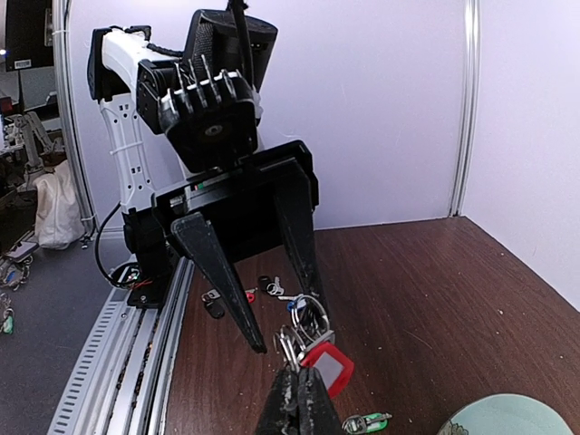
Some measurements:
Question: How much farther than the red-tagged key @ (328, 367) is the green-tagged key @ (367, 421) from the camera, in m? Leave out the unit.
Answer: 0.185

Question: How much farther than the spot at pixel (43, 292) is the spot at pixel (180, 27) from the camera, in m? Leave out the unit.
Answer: 0.078

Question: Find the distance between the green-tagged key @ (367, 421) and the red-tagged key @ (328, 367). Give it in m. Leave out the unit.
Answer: 0.266

